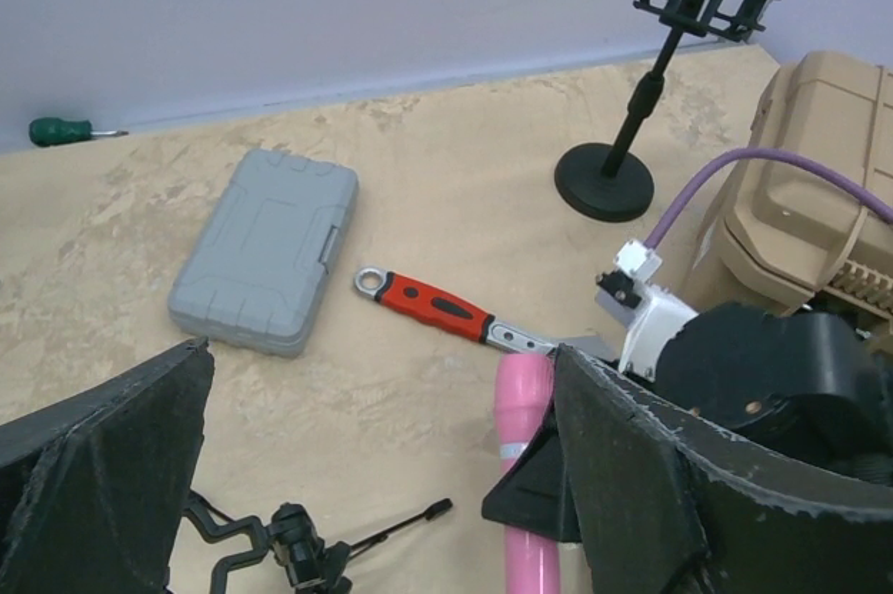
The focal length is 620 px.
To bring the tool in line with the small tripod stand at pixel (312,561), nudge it left.
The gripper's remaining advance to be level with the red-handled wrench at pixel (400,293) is twenty-seven centimetres.
